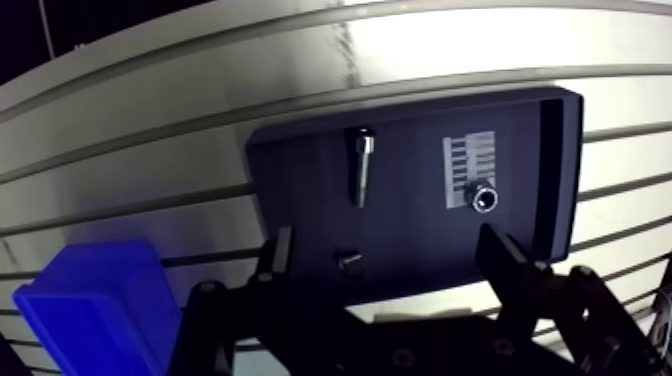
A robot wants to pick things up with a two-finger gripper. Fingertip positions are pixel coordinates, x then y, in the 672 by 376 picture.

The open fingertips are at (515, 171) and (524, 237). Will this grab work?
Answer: No

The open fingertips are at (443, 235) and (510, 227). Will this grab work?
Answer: No

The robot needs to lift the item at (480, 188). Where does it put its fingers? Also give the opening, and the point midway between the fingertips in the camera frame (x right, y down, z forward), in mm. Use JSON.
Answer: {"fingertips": [[456, 215], [504, 173]], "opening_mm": 44, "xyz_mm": [107, 2, 243]}

